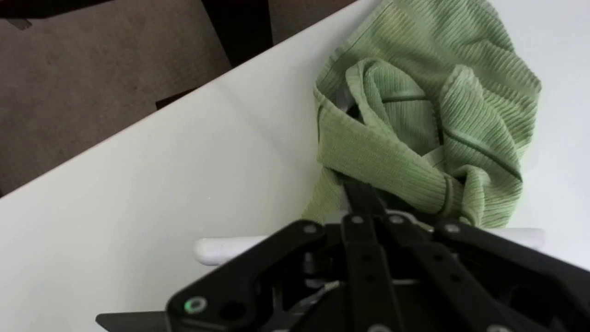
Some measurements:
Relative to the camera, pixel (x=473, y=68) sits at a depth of 33 cm.
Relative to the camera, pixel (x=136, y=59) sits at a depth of 115 cm.
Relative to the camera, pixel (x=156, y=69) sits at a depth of 114 cm.
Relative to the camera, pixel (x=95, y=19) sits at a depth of 116 cm.
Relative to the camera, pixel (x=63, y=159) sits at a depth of 113 cm.
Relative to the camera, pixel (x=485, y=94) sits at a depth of 31 cm.
